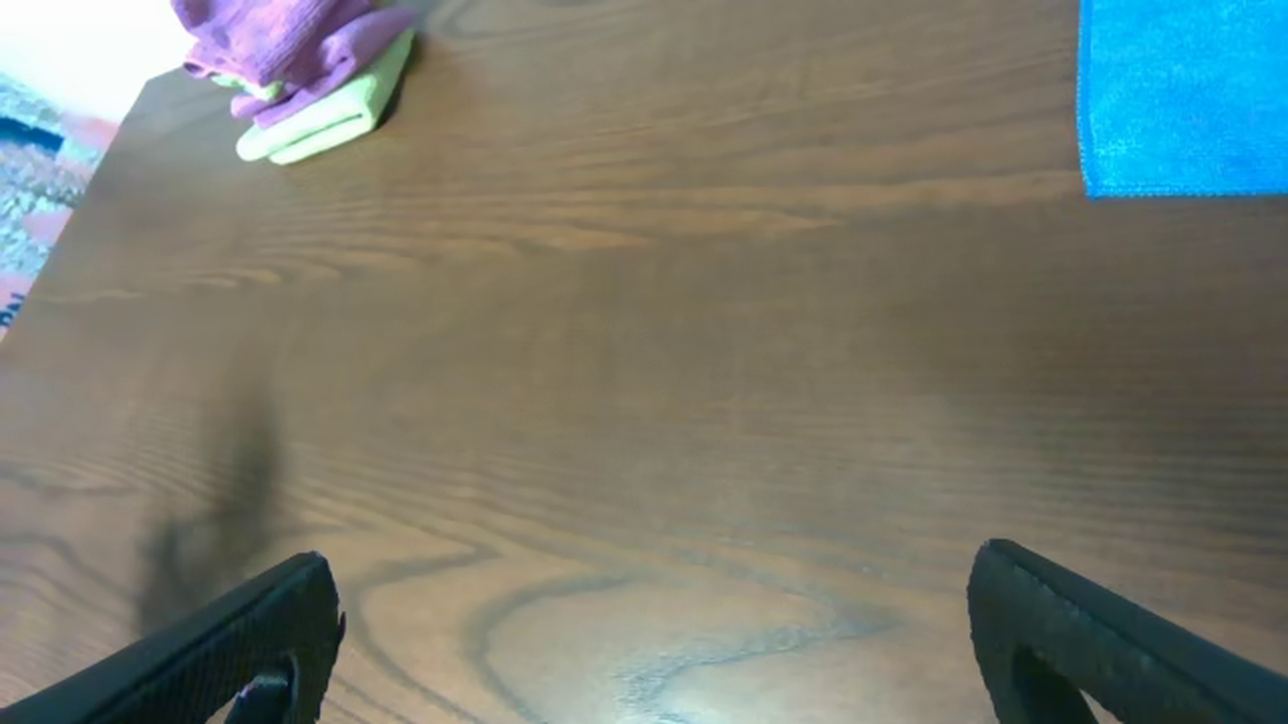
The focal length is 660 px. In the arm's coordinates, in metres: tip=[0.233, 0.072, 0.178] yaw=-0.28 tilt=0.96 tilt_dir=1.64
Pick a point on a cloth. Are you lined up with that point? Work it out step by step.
Cloth: at (1182, 59)
Going straight down, the gripper lands at: (858, 647)
Gap right in the picture ≈ 0.163 m
Gap up in the picture ≈ 0.221 m
Picture right, in the arm's axes = (cos(yaw), sin(yaw)) = (cos(-0.28), sin(-0.28)) = (0.961, -0.276)
Picture up, in the arm's axes = (-sin(yaw), cos(yaw)) = (0.276, 0.961)
Move = gap right * picture right + gap up * picture up = 0.163 * (0.961, -0.276) + 0.221 * (0.276, 0.961) = (0.218, 0.167) m
New position = tip + move = (0.233, 0.072) + (0.218, 0.167) = (0.451, 0.239) m
Distance to move = sqrt(0.218^2 + 0.167^2) = 0.275 m
Lined up (within 0.02 m)? 0.275 >= 0.02, so no
